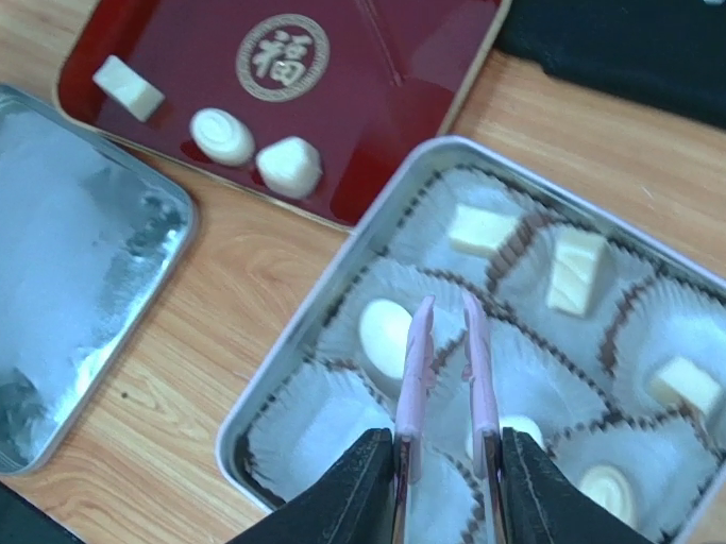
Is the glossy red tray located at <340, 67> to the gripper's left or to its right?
Left.
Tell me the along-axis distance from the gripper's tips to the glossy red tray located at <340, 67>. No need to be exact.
0.29 metres.
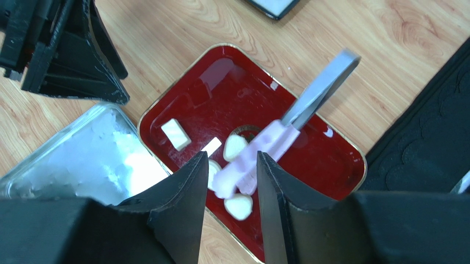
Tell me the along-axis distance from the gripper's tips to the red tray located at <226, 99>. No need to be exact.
0.14 metres.
